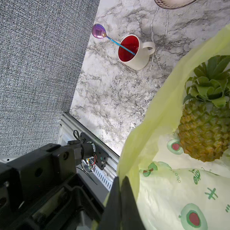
Could you tell me how far apart the point at (107,149) and the pineapple located at (207,123) really are? Tell me briefly.

Straight line: 0.390 metres.

Nearer to camera: the pineapple located at (207,123), or the point at (126,35)? Answer in a sentence.

I'd say the pineapple located at (207,123).

The point at (50,128): more than 2 metres from the lens or not? Return a boolean.

False

